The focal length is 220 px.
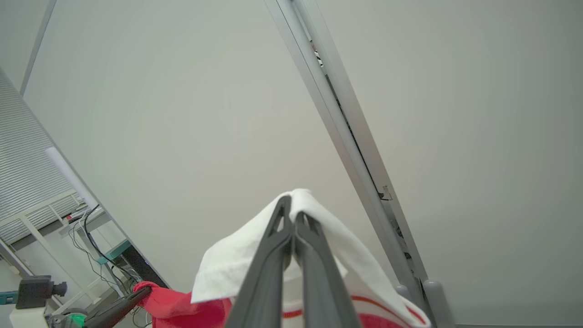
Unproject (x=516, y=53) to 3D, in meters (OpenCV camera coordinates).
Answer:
(0.259, -0.146, 0.244)

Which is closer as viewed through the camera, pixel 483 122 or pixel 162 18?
pixel 483 122

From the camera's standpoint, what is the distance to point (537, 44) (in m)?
0.23

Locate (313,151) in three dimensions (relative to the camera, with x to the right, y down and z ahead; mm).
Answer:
(37, -51, 388)

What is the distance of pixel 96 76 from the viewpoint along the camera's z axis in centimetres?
47.6

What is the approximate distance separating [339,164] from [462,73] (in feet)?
0.66

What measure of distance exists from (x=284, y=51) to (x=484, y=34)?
249mm

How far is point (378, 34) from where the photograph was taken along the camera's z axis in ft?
0.93

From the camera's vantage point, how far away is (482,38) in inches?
9.85

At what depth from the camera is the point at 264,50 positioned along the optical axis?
0.34 meters

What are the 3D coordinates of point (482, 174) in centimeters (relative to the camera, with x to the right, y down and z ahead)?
(27.5, -0.9, 31.5)

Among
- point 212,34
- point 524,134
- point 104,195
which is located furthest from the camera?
point 104,195

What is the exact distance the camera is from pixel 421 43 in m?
0.27

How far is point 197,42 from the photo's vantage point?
1.199ft

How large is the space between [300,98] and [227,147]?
0.575ft

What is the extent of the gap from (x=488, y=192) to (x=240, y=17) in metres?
0.45

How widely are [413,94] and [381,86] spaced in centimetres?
4.4

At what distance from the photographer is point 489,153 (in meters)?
0.30

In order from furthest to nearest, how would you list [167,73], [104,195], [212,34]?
1. [104,195]
2. [167,73]
3. [212,34]

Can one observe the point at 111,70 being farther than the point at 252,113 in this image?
Yes

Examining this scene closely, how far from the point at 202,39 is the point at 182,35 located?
0.04m

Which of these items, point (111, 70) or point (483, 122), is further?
point (111, 70)

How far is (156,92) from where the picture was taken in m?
0.44
